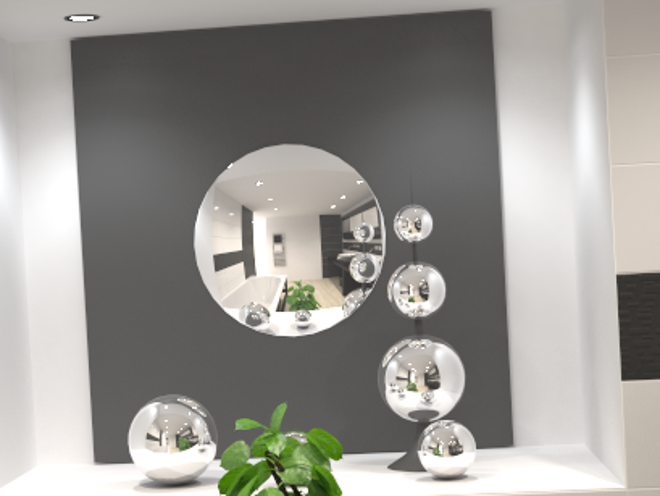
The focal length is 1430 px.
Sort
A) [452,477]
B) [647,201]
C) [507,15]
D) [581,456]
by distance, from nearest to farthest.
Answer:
[647,201]
[452,477]
[581,456]
[507,15]

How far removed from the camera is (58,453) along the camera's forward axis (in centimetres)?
467

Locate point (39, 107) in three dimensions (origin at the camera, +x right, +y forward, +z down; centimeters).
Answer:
(-96, 468, -46)

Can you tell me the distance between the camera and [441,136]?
459 cm

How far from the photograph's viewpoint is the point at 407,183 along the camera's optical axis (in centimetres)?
459

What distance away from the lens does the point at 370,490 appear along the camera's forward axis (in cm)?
389

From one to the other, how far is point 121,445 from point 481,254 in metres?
1.32

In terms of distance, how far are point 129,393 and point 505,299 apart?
49.3 inches

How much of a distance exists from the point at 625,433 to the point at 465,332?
927 mm

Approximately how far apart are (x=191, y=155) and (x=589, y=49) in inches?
52.7

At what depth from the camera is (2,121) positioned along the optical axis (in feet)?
14.8

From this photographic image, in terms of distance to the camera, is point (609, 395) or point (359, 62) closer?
point (609, 395)

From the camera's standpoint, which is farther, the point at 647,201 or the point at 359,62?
the point at 359,62

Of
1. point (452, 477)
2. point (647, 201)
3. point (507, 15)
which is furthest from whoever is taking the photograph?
point (507, 15)

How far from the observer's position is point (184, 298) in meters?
4.63

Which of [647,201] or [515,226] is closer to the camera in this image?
[647,201]

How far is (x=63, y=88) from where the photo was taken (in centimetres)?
467

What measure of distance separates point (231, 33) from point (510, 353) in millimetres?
1363

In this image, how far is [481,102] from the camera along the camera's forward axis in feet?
15.0

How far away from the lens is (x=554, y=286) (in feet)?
15.1

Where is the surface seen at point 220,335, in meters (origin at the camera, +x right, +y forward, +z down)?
(-0.36, 4.62, 0.28)

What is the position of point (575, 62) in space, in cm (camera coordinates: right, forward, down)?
(73, 434, -55)

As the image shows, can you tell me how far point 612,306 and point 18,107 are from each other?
2060mm
